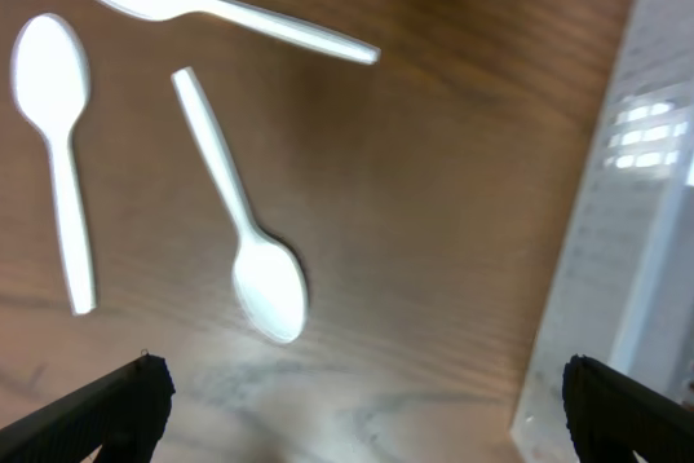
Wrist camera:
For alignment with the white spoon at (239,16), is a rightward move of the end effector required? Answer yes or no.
No
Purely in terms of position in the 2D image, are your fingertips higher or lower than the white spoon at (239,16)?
Lower.
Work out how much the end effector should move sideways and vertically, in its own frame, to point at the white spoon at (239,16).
7.0 cm left / 7.8 cm up.
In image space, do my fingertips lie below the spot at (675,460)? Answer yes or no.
No.
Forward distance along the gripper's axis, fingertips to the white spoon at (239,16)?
20.1 cm forward.
